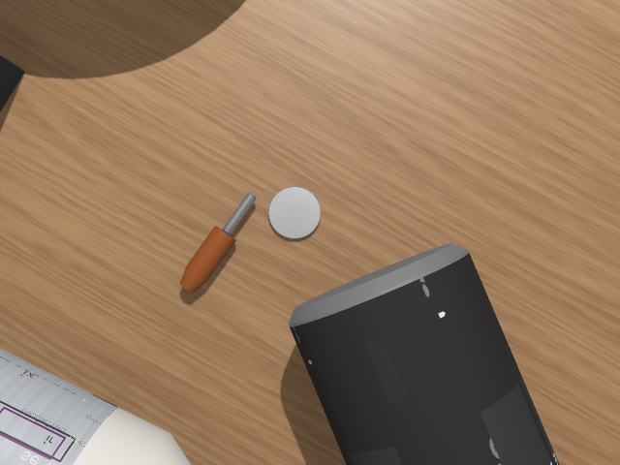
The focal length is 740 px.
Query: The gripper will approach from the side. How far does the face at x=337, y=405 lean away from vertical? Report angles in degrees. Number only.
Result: 34
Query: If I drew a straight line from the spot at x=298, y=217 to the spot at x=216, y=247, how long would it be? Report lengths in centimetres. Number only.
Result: 3.4
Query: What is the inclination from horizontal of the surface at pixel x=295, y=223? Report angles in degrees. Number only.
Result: 0
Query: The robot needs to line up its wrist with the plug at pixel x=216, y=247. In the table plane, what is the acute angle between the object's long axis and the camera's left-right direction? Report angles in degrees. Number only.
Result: 55
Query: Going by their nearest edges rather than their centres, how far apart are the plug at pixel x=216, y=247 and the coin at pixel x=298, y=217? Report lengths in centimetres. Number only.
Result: 0.6
